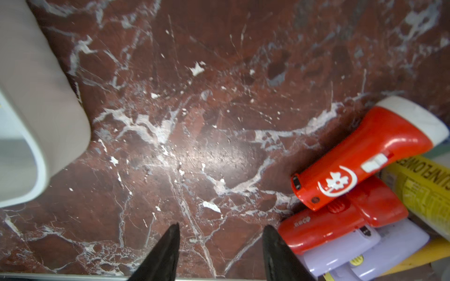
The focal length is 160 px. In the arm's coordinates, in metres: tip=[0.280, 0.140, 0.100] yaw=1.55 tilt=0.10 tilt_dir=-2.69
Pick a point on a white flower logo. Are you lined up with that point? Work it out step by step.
White flower logo: at (335, 183)
Where the gripper would land: (224, 155)
Gap right in the image ≈ 0.107 m
Gap up in the image ≈ -0.009 m
Image right, in the arm's axes = (cos(yaw), sin(yaw)) = (cos(1.55), sin(1.55)) = (0.021, 1.000)
Image up, in the arm's axes = (-sin(yaw), cos(yaw)) = (-1.000, 0.021)
Move = gap right × image right + gap up × image up = 0.107 × (0.021, 1.000) + (-0.009) × (-1.000, 0.021) = (0.011, 0.107) m
Goal = tip + move = (0.280, 0.140) + (0.011, 0.107) = (0.291, 0.247) m
Length of the move = √(0.011² + 0.107²) = 0.108 m
Lined up (within 0.02 m)? 0.108 ≥ 0.02, so no
